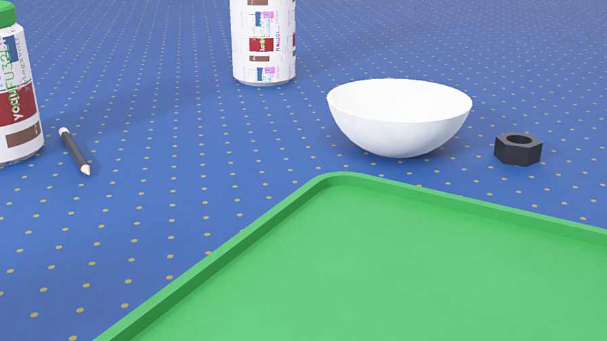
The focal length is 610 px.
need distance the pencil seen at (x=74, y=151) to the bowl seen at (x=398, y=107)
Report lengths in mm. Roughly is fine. 288
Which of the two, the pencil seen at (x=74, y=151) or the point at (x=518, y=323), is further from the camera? pencil seen at (x=74, y=151)
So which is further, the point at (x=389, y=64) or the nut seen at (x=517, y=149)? point at (x=389, y=64)
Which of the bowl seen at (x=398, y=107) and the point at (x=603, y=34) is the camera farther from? point at (x=603, y=34)
